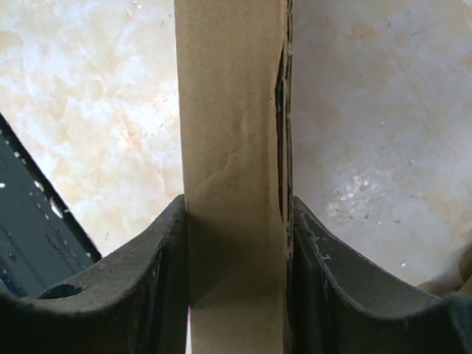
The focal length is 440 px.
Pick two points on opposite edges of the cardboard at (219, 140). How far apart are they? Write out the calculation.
Actual span ≈ 2.9 cm
Edges: (181, 140), (290, 140)
Span in the image = 290 − 181 = 109 px
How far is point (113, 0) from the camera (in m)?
0.254
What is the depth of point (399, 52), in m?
0.239
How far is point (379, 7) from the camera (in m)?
0.236
